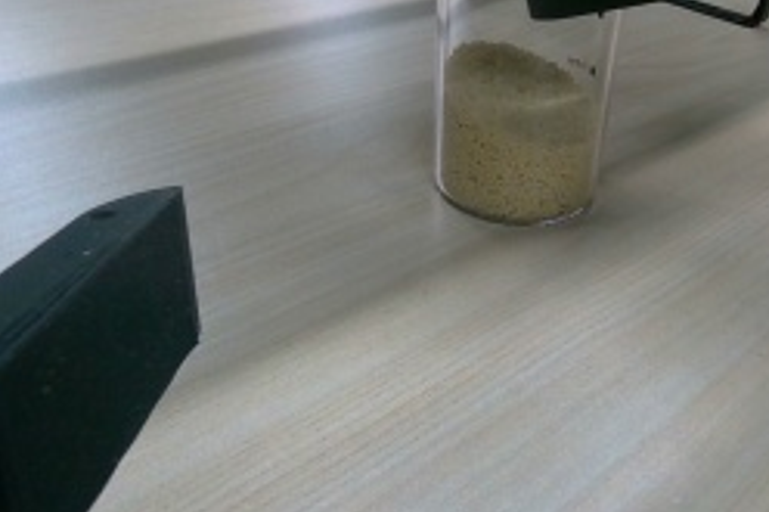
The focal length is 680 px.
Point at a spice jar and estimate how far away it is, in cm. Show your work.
Location: (522, 66)
Edges: (439, 13), (614, 32)
Apparent size = sqrt((614 - 439)**2 + (32 - 13)**2) = 176 px
Physical size ~ 5.4 cm
Depth = focal length * physical size / apparent size = 680 * 5.4 / 176 = 20.9 cm
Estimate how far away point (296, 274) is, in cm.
20.1
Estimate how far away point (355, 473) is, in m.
0.145
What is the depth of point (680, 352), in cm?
18.1
